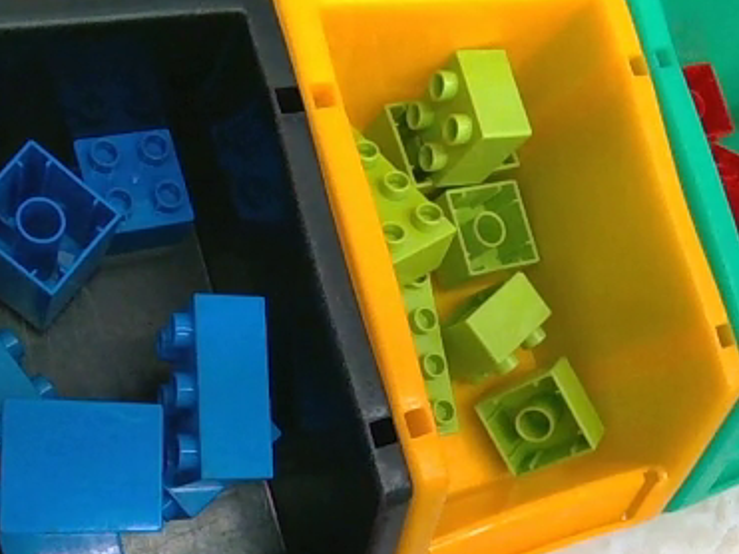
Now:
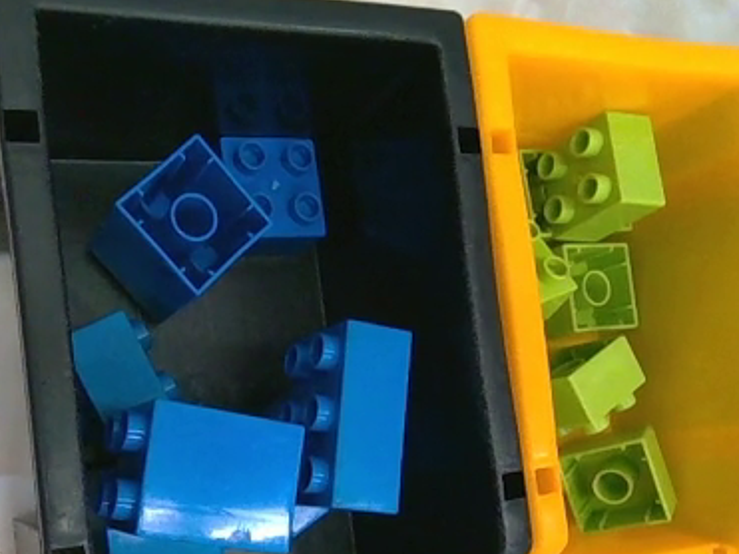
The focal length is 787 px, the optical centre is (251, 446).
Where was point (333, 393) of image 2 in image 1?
[191, 368]
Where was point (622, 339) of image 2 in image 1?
[519, 275]
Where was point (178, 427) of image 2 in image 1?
[27, 424]
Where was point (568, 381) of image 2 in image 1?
[466, 325]
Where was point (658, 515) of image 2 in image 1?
[583, 445]
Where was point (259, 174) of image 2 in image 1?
[116, 170]
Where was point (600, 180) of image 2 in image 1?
[460, 120]
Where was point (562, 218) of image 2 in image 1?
[436, 164]
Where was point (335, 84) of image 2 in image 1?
[161, 69]
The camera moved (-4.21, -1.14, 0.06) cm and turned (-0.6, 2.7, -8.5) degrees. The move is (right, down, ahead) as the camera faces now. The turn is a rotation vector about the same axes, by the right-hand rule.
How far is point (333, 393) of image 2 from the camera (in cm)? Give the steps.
In image 1: (191, 368)
Lens distortion: small
Without the rotation = (191, 368) rotated by (0.6, -2.7, 8.5) degrees = (166, 349)
Parallax in x = 166 - 333 = -167 px
Pixels from centre = 166 - 251 = -85 px
Depth = (focal length × move right - pixels from centre × move ahead) / parallax = (787 × (-4.21) - (-85) × 0.06) / (-167) = (-3313.27 - (-5.1)) / (-167) = -3308.17 / (-167) = 19.8 cm
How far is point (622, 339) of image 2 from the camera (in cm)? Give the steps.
In image 1: (519, 275)
Lens distortion: small
Without the rotation = (519, 275) rotated by (0.6, -2.7, 8.5) degrees = (501, 307)
Parallax in x = 501 - 622 = -121 px
Pixels from centre = 501 - 251 = 250 px
Depth = (focal length × move right - pixels from centre × move ahead) / parallax = (787 × (-4.21) - 250 × 0.06) / (-121) = (-3313.27 - 15) / (-121) = -3328.27 / (-121) = 27.5 cm
